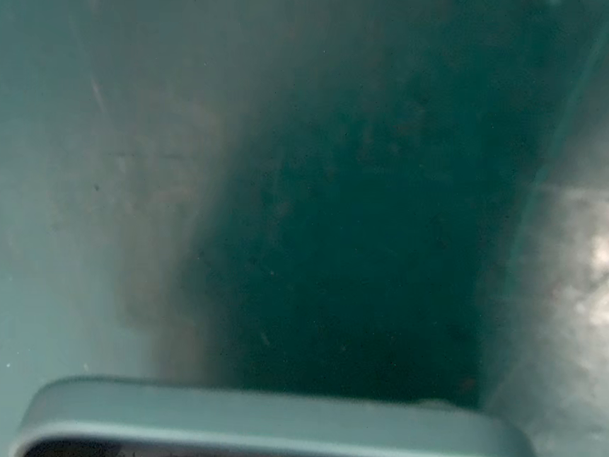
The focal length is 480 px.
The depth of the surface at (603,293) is 3.1 inches.
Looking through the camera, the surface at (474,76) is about 2.6 inches away.
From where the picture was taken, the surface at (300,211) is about 3.3 inches away.
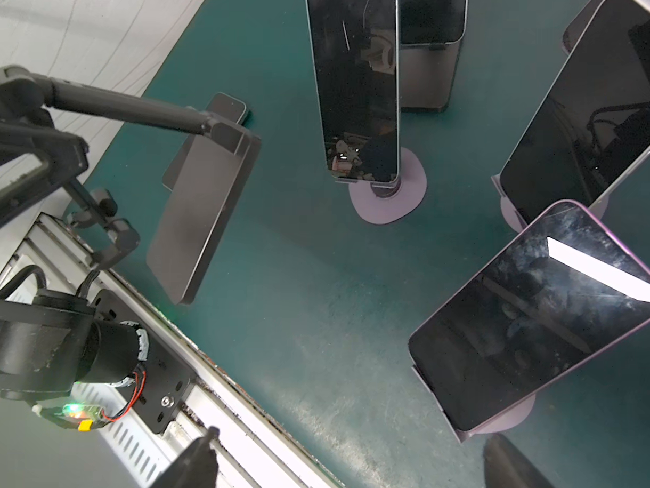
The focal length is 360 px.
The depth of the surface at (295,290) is 15.3 inches.
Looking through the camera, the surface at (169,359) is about 16.3 inches away.
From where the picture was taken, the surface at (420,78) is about 15.8 inches away.
